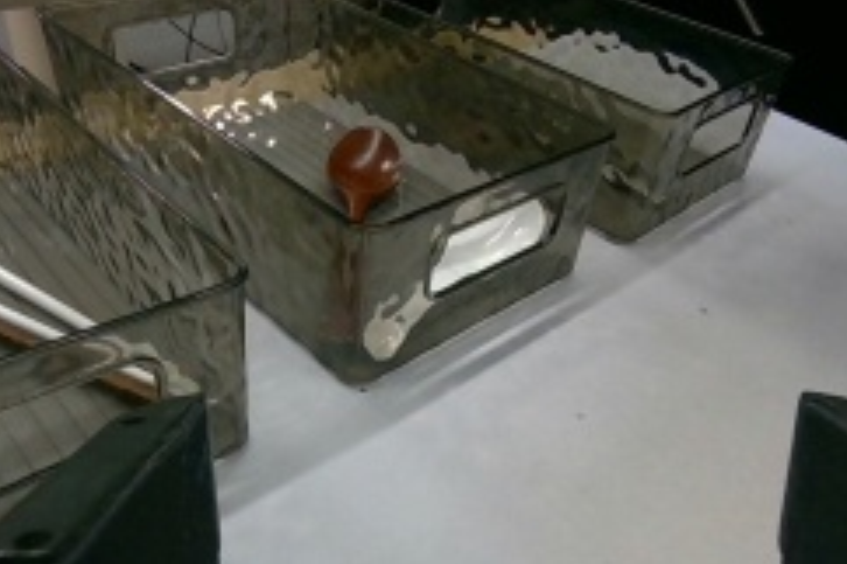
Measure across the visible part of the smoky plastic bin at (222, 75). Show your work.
True size ≈ 27.6 cm
Opposite edges: (50, 52), (544, 285)
Size in the image = √((544 - 50)² + (285 - 52)²) = 546 px
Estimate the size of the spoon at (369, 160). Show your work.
True size ≈ 3.8 cm
Opposite edges: (341, 188), (391, 139)
Size in the image = √((391 - 341)² + (188 - 139)²) = 70 px
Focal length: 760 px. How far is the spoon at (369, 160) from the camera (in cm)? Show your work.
Distance from the camera = focal length · true size / size in the image = 760 · 3.8 / 70 = 41.3 cm
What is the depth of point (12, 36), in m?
0.383
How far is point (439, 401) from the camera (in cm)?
31.4
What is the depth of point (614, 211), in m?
0.413
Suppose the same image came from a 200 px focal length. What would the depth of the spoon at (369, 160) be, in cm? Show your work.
Distance from the camera = focal length · true size / size in the image = 200 · 3.8 / 70 = 10.9 cm
